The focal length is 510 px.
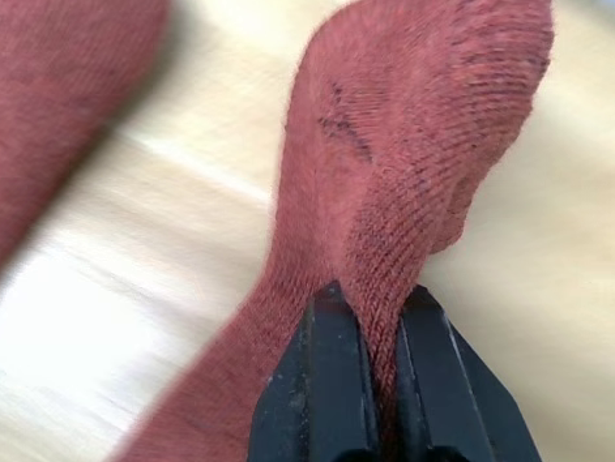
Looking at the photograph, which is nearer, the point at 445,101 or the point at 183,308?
the point at 445,101

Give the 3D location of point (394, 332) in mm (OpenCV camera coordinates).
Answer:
(13, 15, 73)

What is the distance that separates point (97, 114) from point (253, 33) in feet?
0.145

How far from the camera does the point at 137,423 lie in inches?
4.10

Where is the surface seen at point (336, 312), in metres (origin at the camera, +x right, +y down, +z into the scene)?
(0.004, 0.012, 0.075)

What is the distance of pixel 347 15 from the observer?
105mm

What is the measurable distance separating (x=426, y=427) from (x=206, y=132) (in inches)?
3.44

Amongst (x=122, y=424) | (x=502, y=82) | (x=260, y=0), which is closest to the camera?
(x=502, y=82)

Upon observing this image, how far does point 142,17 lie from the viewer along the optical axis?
0.383ft

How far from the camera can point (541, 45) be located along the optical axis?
0.069 m

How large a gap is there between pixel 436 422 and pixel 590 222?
8.3 centimetres

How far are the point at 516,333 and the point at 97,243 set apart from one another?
9.7cm

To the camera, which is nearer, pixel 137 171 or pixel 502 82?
pixel 502 82

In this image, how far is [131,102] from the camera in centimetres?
11.8

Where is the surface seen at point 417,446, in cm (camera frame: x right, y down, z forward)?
(1.3, 2.6, 6.0)

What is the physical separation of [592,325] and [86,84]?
126 millimetres

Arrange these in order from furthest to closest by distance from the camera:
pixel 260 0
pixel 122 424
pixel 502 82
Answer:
pixel 260 0, pixel 122 424, pixel 502 82

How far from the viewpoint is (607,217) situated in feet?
0.393

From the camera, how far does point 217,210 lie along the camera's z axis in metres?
0.120

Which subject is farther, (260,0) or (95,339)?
(260,0)

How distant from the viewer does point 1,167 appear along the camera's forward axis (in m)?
0.110

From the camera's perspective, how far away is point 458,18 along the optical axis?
74mm
